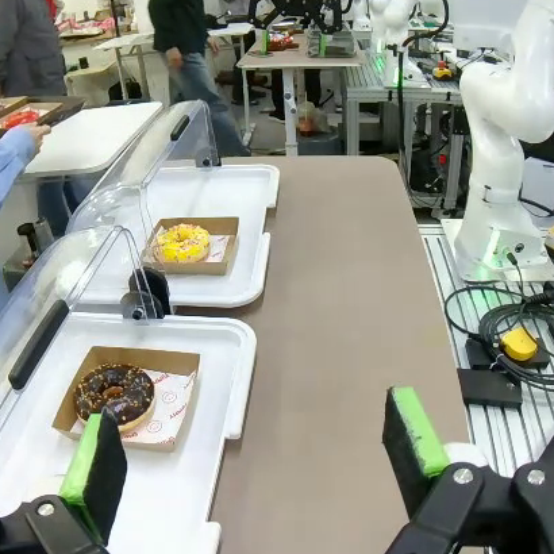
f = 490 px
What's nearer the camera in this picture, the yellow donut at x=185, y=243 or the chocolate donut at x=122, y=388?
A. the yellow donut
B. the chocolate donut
B
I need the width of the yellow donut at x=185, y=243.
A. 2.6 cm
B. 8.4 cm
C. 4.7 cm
B
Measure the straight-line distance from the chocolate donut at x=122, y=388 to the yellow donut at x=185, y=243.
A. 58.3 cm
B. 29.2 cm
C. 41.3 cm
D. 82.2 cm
B
